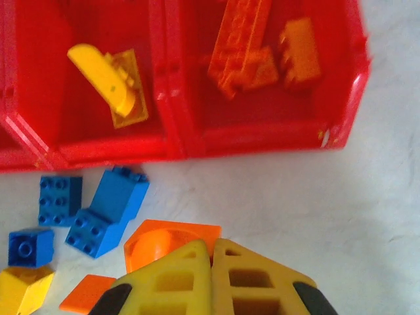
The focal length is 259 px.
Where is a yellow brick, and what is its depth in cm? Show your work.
Pixel: (108, 86)
Endpoints: (76, 44), (131, 110)
Size in pixels = sqrt((131 - 76)^2 + (110 - 44)^2) = 86 px
Real size ≈ 6.6 cm
Distance = focal length * real size / size in pixels = 259 * 6.6 / 86 = 19.9 cm
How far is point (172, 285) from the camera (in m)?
0.072
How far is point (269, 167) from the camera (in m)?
0.231
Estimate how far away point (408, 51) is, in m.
0.217
